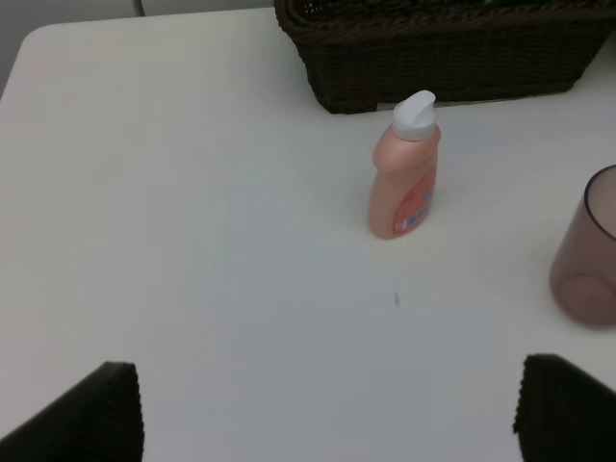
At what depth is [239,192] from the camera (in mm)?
494

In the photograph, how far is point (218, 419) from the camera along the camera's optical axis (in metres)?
0.370

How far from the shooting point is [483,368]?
38.7 cm

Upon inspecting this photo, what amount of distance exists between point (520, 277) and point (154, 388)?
0.882 feet

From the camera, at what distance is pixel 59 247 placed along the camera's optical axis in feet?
1.517

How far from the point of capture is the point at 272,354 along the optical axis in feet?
1.303

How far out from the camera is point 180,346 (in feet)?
1.324

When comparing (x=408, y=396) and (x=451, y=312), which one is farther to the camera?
(x=451, y=312)

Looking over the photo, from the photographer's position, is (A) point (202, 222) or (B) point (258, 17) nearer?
(A) point (202, 222)

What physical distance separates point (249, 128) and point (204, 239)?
13.4 centimetres

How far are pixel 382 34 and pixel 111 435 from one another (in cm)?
41.7

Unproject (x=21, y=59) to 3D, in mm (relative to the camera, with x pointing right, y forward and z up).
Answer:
(-303, 629, 179)

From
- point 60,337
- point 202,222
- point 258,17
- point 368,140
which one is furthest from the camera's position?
point 258,17

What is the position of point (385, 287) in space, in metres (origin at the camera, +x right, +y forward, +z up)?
(0.058, 0.429, -0.044)

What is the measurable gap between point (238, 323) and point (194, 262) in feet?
0.217

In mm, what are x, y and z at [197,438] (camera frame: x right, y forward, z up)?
(-67, 362, -130)

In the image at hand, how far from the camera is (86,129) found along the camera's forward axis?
551 mm

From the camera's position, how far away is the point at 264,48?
0.628 meters

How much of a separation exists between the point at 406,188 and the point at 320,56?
0.147 metres

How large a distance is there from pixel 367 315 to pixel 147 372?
0.154 m

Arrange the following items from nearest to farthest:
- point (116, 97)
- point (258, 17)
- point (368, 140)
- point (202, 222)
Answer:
point (202, 222) < point (368, 140) < point (116, 97) < point (258, 17)

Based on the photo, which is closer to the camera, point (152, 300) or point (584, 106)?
point (152, 300)

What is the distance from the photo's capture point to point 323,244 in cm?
45.6
